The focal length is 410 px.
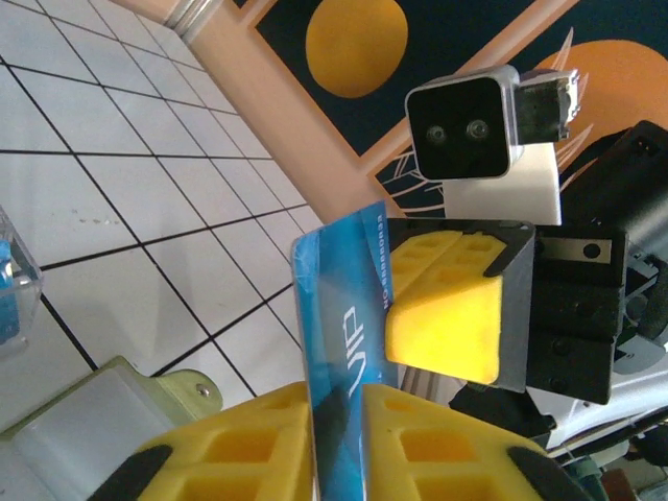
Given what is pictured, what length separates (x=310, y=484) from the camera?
0.077 m

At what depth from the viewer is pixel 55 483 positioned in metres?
0.195

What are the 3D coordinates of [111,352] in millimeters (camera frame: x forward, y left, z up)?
(269, 145, -65)

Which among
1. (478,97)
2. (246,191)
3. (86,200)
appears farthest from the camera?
(246,191)

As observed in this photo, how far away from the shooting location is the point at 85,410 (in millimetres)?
225

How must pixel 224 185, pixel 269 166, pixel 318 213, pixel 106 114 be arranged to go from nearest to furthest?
pixel 106 114 → pixel 224 185 → pixel 269 166 → pixel 318 213

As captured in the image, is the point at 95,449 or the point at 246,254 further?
the point at 246,254

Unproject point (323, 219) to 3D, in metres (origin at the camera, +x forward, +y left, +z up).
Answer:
(0.754, 0.017, 0.060)

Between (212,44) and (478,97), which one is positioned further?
(212,44)

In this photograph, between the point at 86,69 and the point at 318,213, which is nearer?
the point at 86,69

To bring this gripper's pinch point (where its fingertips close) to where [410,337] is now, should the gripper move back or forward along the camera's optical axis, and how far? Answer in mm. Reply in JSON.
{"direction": "forward", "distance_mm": 26}

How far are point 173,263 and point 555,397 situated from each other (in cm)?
37.0

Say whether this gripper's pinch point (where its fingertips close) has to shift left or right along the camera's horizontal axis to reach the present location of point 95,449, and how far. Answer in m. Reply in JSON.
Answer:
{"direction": "left", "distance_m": 0.127}

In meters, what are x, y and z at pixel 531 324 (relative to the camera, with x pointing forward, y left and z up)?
(0.168, -0.082, -0.029)

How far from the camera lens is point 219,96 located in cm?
70.3

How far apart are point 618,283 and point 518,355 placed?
2.11 inches

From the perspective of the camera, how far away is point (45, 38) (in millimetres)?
424

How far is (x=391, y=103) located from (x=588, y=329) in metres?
0.610

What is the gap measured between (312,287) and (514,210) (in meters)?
0.140

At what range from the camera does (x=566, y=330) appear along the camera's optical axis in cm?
16.2

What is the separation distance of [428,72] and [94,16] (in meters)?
0.489

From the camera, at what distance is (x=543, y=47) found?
1.945ft

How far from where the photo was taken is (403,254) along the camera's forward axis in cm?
15.3

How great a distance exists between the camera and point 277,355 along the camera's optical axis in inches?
15.69

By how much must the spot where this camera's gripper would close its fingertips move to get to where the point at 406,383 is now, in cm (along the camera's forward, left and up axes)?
(48.4, -10.3, -14.9)

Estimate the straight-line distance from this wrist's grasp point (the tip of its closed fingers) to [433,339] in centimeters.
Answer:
4.0

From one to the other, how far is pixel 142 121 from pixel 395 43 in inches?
17.00
